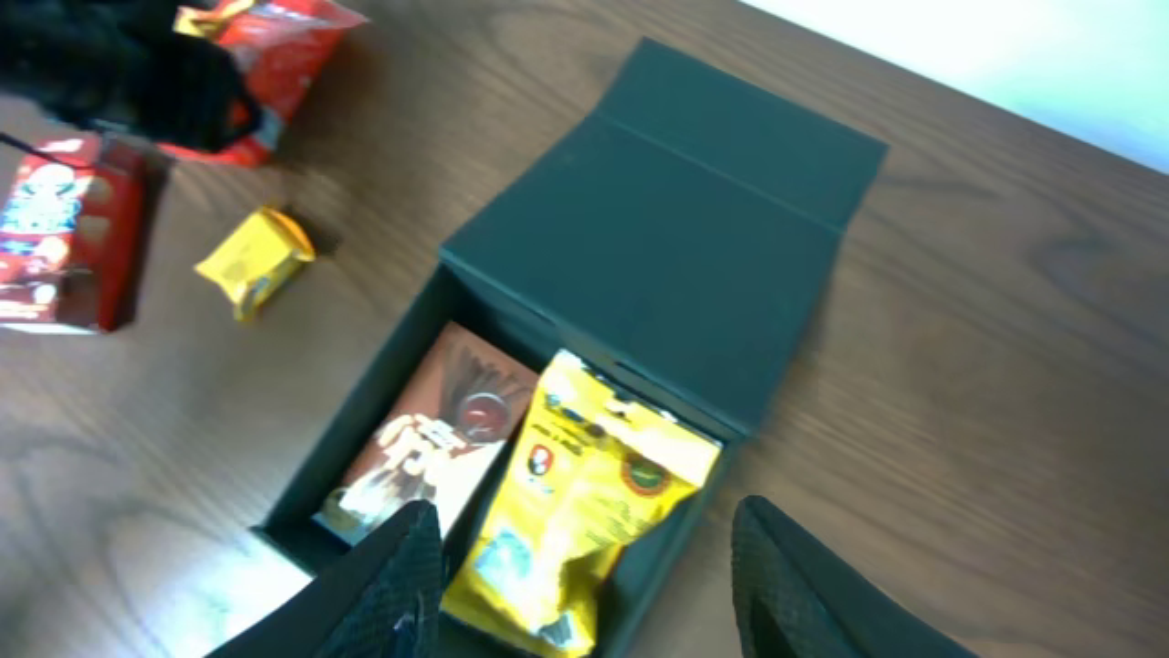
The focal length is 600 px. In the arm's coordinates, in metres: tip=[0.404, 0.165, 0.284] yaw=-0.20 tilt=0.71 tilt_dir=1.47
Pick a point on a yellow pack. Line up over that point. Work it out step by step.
Yellow pack: at (607, 465)
Where the gripper would land: (619, 511)
Offset right in the image ≈ -0.007 m
Offset up in the image ≈ 0.025 m
Image right, in the arm's axes = (cos(yaw), sin(yaw)) = (cos(-0.20), sin(-0.20)) = (0.980, -0.199)
Image up, in the arm's axes = (-sin(yaw), cos(yaw)) = (0.199, 0.980)
Move = offset right × image right + offset up × image up = -0.007 × (0.980, -0.199) + 0.025 × (0.199, 0.980) = (-0.002, 0.026) m
Goal = tip + move = (0.404, 0.165) + (-0.002, 0.026) = (0.402, 0.191) m
Distance to move = √((-0.002)² + 0.026²) = 0.026 m
Lined up to begin with (within 0.02 m)? 0.026 ≥ 0.02, so no
